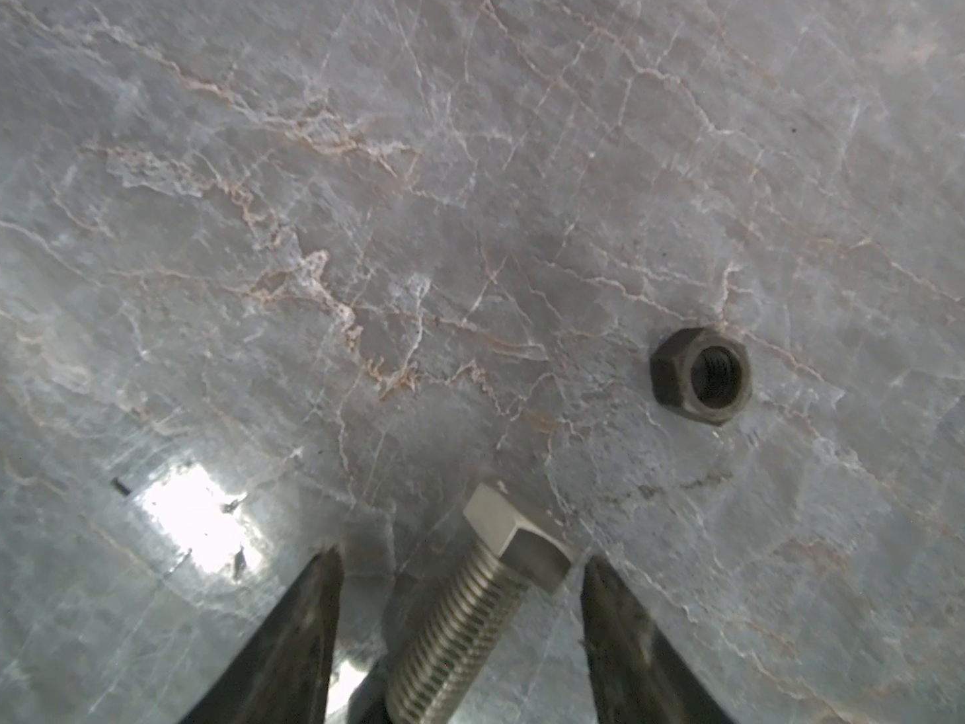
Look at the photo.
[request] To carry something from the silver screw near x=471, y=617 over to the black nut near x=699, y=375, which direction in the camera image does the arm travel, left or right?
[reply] right
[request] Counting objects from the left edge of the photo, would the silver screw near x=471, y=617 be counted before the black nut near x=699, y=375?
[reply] yes
